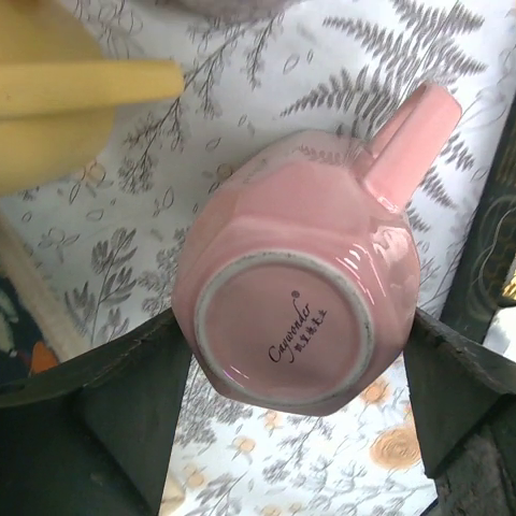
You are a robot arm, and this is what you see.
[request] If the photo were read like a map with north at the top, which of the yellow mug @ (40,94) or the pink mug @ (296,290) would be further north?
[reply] the yellow mug
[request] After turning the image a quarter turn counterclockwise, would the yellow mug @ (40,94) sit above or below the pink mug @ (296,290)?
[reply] below
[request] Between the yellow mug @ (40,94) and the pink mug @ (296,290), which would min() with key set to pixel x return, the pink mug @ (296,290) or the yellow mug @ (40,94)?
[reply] the yellow mug
